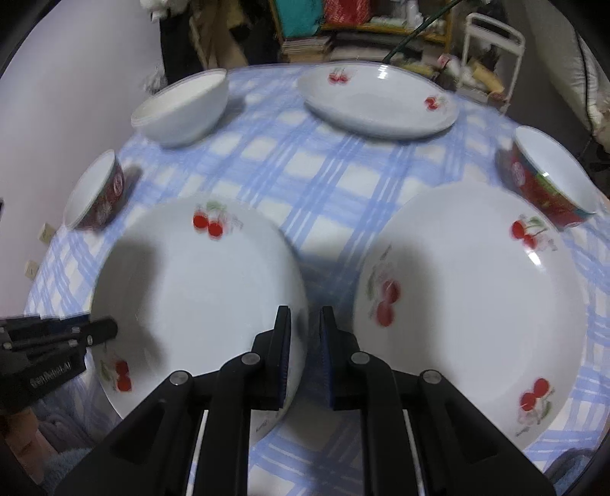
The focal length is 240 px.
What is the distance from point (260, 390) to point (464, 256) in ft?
0.496

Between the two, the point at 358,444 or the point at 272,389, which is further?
the point at 358,444

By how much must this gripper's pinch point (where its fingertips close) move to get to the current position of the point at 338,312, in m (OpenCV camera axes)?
(0.019, -0.001, 0.007)

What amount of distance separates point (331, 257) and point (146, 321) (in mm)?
150

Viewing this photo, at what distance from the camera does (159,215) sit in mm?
157

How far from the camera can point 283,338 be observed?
0.093m

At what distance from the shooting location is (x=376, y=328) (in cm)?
12.0

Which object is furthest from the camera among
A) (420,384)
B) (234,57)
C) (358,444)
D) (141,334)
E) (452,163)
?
(234,57)

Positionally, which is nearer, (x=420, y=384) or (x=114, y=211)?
(x=420, y=384)

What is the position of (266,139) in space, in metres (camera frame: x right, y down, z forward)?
(-0.038, -0.113, 0.212)

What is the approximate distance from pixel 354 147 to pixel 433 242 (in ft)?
0.367

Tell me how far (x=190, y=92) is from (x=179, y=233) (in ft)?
0.799

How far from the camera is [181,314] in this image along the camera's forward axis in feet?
0.481

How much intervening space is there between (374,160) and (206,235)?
15.1 centimetres

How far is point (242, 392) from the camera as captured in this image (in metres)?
0.061

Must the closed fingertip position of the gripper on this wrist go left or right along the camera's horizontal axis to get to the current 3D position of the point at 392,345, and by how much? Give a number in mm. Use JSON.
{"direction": "right", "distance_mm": 50}

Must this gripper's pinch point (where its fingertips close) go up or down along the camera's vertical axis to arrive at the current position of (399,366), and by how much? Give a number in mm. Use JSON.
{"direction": "down", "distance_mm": 29}

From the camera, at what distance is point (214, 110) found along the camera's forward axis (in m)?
0.219

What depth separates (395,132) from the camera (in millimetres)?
178

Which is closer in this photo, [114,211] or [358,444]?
[358,444]

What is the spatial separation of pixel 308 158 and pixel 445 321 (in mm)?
167

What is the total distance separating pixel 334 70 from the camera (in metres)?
0.249

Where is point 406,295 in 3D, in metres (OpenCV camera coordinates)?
(0.063, 0.026, 0.134)

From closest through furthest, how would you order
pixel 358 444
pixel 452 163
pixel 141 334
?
pixel 358 444
pixel 141 334
pixel 452 163

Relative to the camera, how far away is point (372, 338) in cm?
11.7

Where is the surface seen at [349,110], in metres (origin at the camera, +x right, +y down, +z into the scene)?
(0.050, -0.159, 0.224)

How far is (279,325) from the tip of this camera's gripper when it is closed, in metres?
0.030
